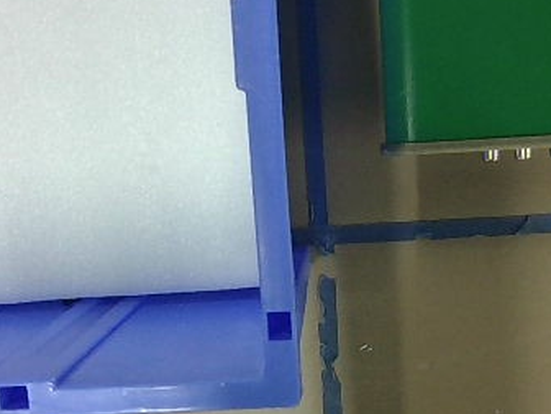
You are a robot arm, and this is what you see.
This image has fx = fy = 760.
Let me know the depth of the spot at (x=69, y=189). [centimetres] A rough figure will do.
37 centimetres
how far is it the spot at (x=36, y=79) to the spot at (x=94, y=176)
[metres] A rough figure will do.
0.05 metres
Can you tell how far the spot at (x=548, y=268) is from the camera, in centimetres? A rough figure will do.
38 centimetres
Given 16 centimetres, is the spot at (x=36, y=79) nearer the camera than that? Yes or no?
no
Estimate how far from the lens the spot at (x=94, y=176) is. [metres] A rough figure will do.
0.37 metres
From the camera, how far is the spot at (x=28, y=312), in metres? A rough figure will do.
0.38 metres
